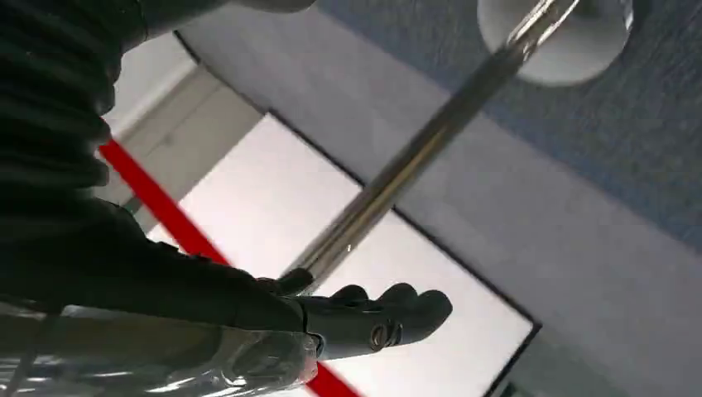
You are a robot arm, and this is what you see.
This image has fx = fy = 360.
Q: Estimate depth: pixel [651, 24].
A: ~64.8 cm
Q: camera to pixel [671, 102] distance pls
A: ~73.9 cm
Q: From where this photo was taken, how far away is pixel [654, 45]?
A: ~67.3 cm
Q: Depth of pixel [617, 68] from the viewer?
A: ~75.8 cm
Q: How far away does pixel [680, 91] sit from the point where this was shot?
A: ~71.1 cm
